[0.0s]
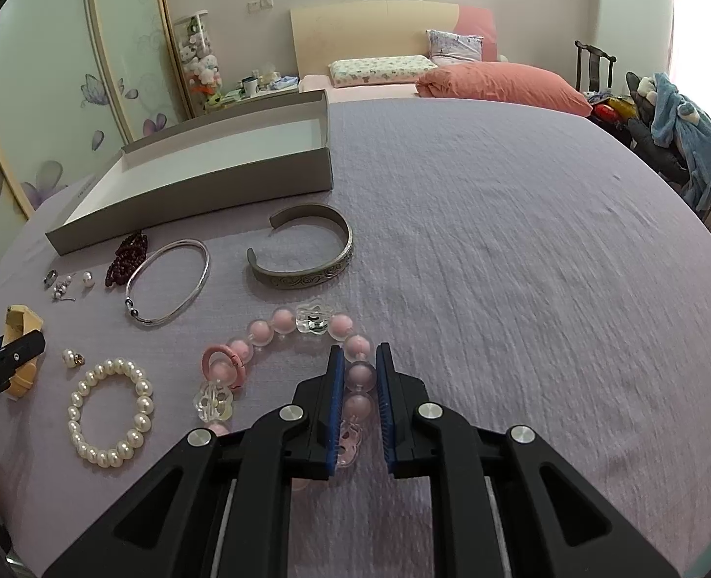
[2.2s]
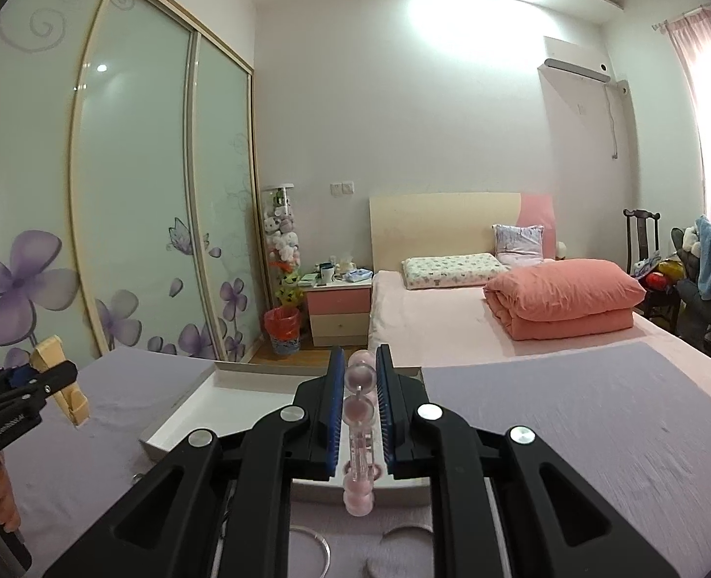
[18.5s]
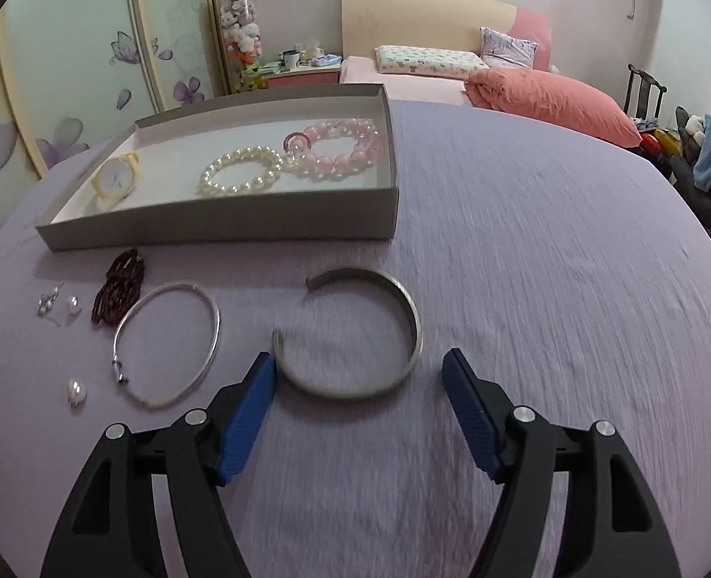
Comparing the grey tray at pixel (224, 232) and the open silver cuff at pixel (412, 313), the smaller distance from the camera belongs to the open silver cuff.
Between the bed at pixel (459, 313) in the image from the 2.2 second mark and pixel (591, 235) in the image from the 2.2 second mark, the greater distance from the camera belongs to pixel (591, 235) in the image from the 2.2 second mark.
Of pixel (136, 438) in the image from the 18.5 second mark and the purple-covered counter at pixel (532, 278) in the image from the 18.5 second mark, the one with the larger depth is the purple-covered counter at pixel (532, 278) in the image from the 18.5 second mark.
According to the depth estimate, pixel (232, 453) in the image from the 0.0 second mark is 63 millimeters from the camera.
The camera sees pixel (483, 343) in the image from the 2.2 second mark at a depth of 1108 millimeters.
